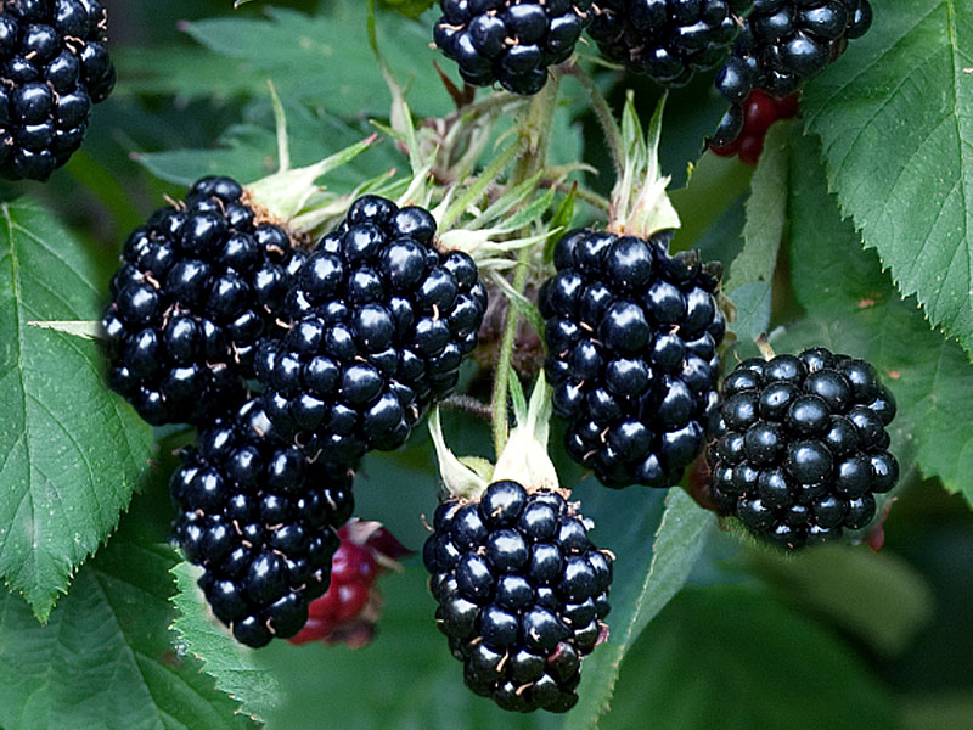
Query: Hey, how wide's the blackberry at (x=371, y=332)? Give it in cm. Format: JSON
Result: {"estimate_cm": 1.6}
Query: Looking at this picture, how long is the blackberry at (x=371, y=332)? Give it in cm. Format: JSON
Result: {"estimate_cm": 2.3}
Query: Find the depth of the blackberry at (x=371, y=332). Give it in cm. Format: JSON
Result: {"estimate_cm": 14.9}
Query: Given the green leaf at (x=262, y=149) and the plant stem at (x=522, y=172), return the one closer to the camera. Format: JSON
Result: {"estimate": "plant stem"}
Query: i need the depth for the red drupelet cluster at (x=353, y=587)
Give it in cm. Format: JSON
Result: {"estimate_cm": 18.9}
